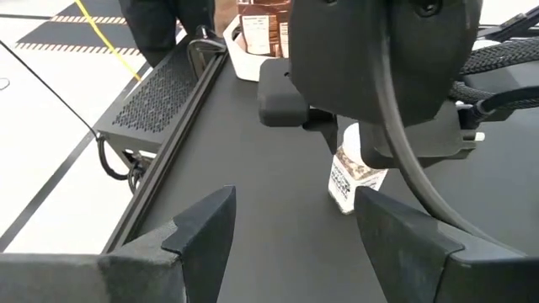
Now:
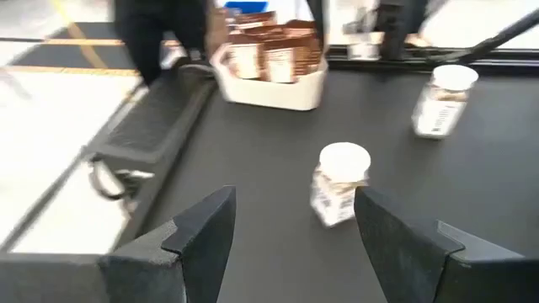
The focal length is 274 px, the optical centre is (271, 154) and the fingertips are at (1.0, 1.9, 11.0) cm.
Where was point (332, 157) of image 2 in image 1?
[355, 138]
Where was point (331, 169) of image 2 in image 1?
[354, 151]
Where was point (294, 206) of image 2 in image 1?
[309, 190]
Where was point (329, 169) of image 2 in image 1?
[352, 151]
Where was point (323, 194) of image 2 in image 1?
[343, 178]
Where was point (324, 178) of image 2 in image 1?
[345, 161]
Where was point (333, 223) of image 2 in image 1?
[349, 210]
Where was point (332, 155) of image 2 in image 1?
[354, 135]
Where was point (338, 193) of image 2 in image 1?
[359, 177]
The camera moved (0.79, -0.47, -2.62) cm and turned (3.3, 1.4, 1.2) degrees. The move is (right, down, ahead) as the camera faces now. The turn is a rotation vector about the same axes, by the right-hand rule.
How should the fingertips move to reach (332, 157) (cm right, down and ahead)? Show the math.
In image 1: (355, 138)
Lens distortion: small
Without the rotation = (355, 138) rotated by (-3.3, -1.4, -1.2) degrees = (347, 152)
Shift in x = 347 - 332 = 15 px
Pixels from centre = 347 - 271 = 76 px
Depth = (focal length * move right - pixels from centre * move ahead) / shift = (274 * 0.79 - 76 * (-2.62)) / 15 = (216.46 - (-199.12)) / 15 = 415.58 / 15 = 27.7 cm
Right of the camera = (x - centre x) * depth / focal length = (332 - 271) * 27.7 / 274 = 6.2 cm
Down from the camera = (y - centre y) * depth / focal length = (157 - 154) * 27.7 / 274 = 0.3 cm
From the fingertips = (right, down, depth) - fingertips = (6.2, 0.3, 27.7) - (1.0, 1.9, 11.0) = (5.2, -1.6, 16.7) cm
Would the fingertips close on that exact spot? no
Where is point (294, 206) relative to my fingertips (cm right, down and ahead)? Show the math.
In image 1: (309, 190)
Lens distortion: small
Without the rotation = (309, 190) rotated by (-3.3, -1.4, -1.2) degrees = (303, 205)
Shift in x = 303 - 294 = 9 px, too small to triangulate
Depth ~ 36.8 cm
Right of the camera = (x - centre x) * depth / focal length = (294 - 271) * 36.8 / 274 = 3.1 cm
Down from the camera = (y - centre y) * depth / focal length = (206 - 154) * 36.8 / 274 = 7.0 cm
From the fingertips = (right, down, depth) - fingertips = (3.1, 7.0, 36.8) - (1.0, 1.9, 11.0) = (2.1, 5.1, 25.8) cm
Would the fingertips close on that exact spot? no
